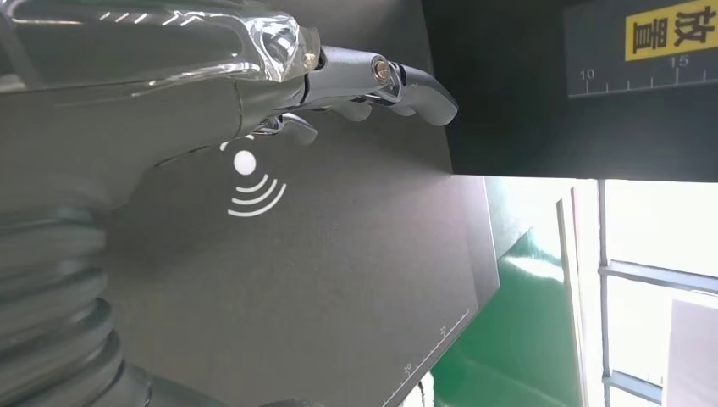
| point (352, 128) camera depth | 0.211m |
